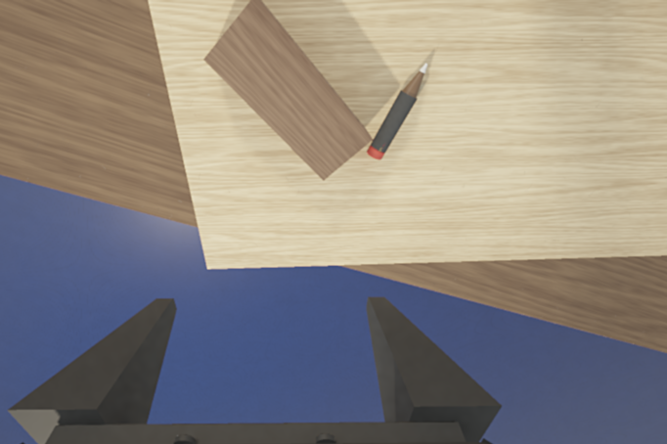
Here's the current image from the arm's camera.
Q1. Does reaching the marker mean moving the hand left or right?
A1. right

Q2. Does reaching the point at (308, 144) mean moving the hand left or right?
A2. right

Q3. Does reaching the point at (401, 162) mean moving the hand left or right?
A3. right

